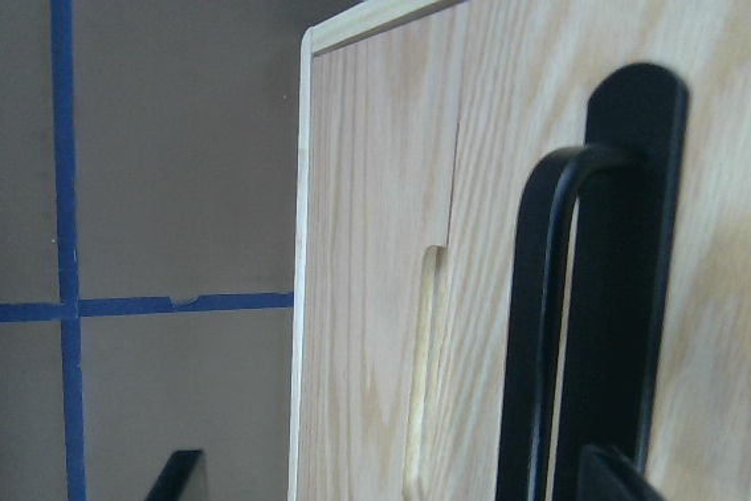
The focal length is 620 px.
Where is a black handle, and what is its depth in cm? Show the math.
Pixel: (620, 178)
Edges: (508, 342), (656, 359)
Size in pixels = sqrt((656 - 508)**2 + (359 - 342)**2) = 149 px
Actual size ~ 3.9 cm
Distance = focal length * actual size / size in pixels = 620 * 3.9 / 149 = 16.2 cm
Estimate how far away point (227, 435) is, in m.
0.395
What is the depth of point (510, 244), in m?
0.211
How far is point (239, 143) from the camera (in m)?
0.357
